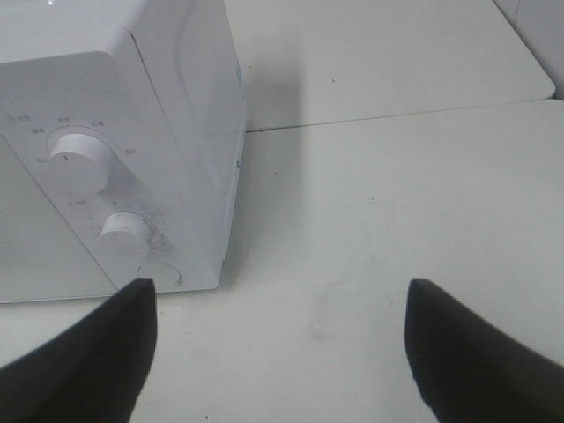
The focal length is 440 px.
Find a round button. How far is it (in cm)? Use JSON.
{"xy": [81, 160], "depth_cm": 27.0}
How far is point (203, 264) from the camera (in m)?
0.372
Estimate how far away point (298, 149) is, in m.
0.557
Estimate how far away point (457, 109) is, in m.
0.563
